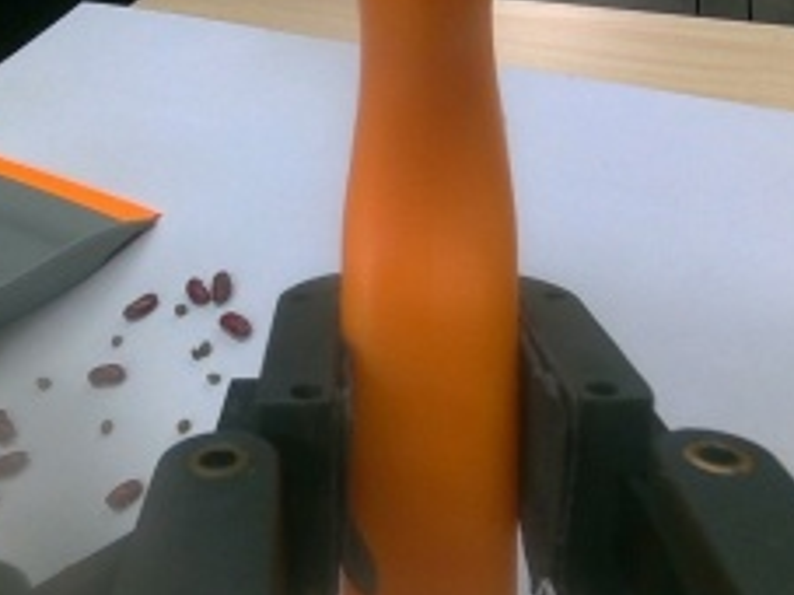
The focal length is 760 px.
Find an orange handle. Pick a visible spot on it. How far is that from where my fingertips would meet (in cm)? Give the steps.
Where the fingertips would meet: pixel (411, 336), depth ≈ 11.2 cm
Orange handle: pixel (428, 215), depth ≈ 8.5 cm
Forward = object depth - fingertip depth = 8.5 - 11.2 = -2.7 cm
Right of the fingertips ≈ 0.0 cm
Down from the fingertips ≈ -1.5 cm
Total distance = √(forward² + right² + down²) = √((-2.7)² + 0.0² + (-1.5)²) = 3.1 cm
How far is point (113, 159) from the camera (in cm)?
42.1
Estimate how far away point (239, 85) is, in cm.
44.5
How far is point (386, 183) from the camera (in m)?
0.086
